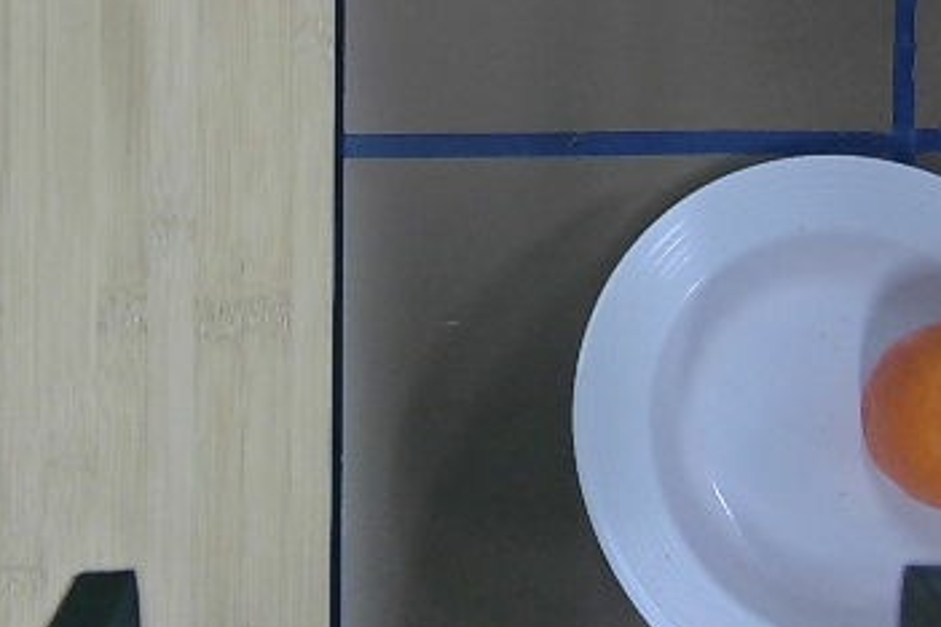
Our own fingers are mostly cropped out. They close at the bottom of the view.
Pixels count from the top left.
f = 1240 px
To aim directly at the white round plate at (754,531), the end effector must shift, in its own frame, down.
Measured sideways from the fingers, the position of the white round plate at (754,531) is 12.9 cm right.
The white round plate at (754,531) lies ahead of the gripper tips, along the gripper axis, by 34.1 cm.
